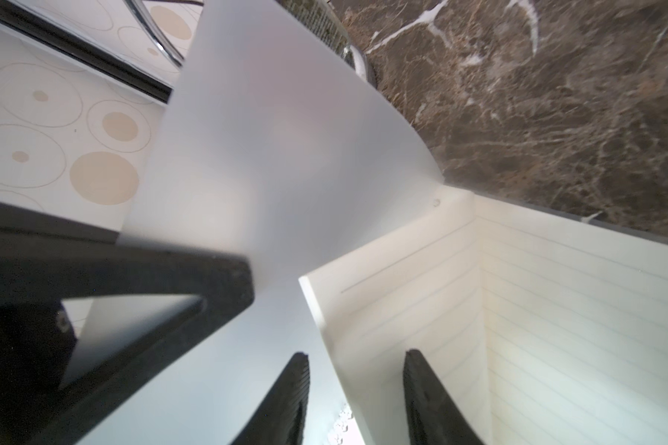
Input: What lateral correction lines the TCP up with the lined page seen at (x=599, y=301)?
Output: Right: 0.11 m
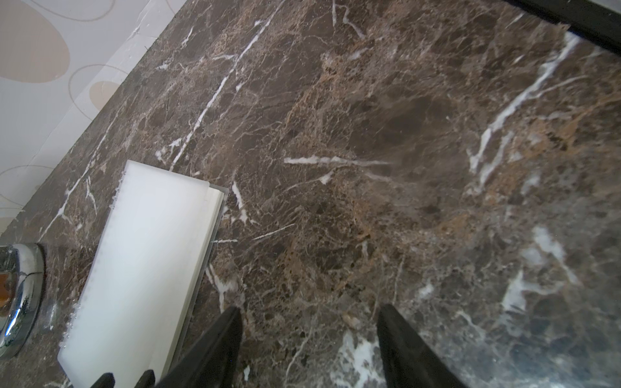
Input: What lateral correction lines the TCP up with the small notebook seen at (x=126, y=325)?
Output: Left: 0.18 m
